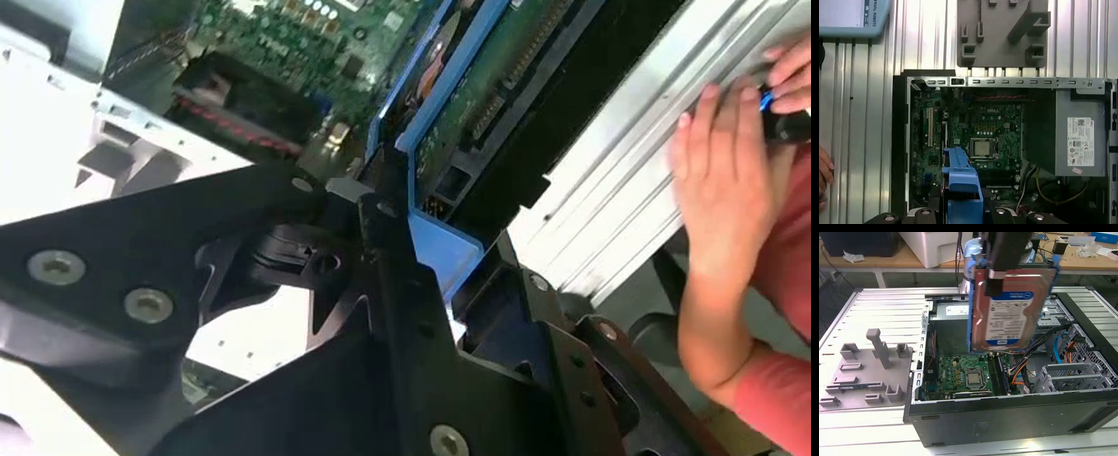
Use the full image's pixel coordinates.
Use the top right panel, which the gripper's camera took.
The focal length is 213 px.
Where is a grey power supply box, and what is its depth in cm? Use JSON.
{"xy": [1080, 130], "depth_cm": 33.4}
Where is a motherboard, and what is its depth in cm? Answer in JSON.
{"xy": [967, 140], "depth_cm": 48.1}
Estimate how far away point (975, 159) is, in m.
0.477
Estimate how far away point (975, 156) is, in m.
0.476
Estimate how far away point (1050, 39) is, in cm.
49.5
